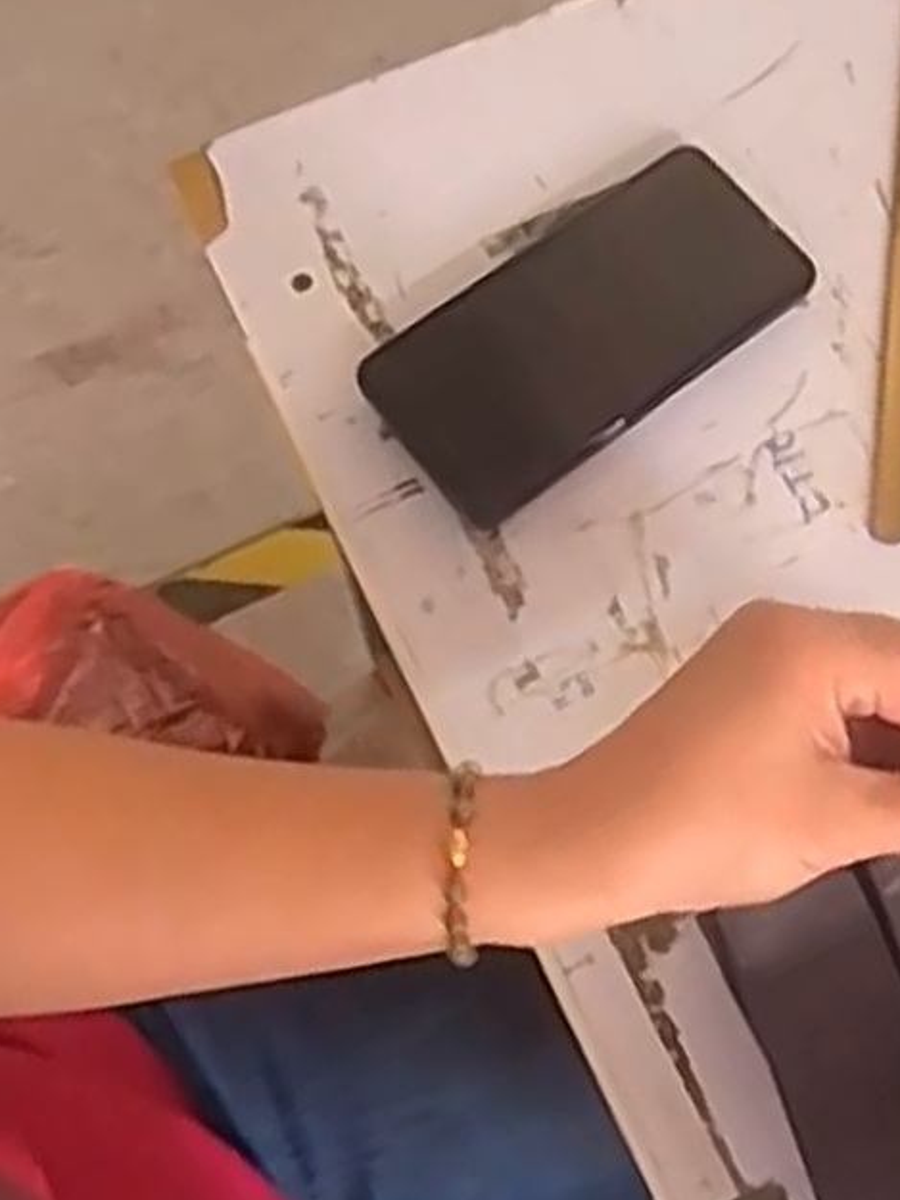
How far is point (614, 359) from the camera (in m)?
0.536
